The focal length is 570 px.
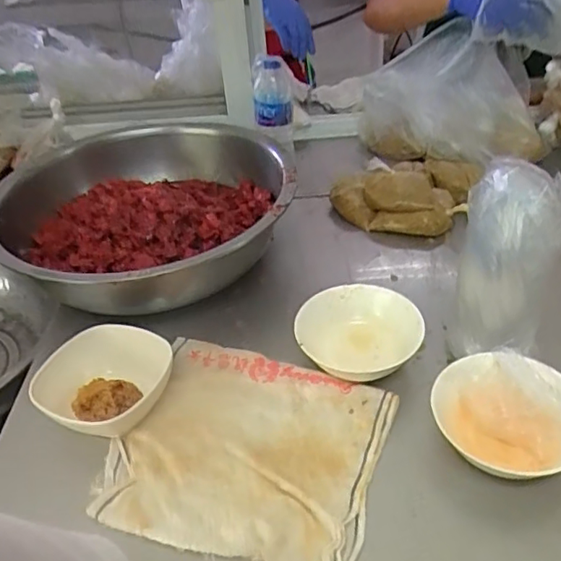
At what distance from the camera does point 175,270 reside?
63.7 centimetres

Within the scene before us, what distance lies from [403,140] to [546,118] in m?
0.247

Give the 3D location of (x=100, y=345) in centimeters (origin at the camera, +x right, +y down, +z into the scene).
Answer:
(-20.1, 7.3, 63.9)

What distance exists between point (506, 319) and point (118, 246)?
489 mm

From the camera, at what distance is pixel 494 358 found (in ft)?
1.926

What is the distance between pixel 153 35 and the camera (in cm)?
240.1

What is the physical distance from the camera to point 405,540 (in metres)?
0.493

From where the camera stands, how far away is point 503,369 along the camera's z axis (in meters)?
0.580

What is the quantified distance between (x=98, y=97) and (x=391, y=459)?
3.166 ft

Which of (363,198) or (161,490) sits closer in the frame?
(161,490)

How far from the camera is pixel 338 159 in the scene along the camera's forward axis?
3.616 feet

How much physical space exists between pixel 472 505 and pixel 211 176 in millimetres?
679

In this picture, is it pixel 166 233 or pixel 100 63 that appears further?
pixel 100 63

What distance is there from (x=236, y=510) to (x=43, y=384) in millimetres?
254

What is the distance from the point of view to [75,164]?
33.54 inches

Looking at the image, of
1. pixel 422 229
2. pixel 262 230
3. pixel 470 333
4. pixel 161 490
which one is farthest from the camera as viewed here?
pixel 422 229

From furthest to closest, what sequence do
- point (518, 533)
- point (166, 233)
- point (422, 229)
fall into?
point (422, 229)
point (166, 233)
point (518, 533)

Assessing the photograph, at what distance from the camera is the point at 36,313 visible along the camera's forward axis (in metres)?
0.997

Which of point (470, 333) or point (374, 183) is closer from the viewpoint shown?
point (470, 333)

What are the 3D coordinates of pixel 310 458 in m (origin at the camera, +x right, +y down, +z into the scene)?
(0.030, 0.178, 0.570)

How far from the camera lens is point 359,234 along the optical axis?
0.879 metres

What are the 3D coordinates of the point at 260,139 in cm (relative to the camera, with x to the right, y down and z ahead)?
(-3.2, -22.4, 91.9)

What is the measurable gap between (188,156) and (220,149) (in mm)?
63
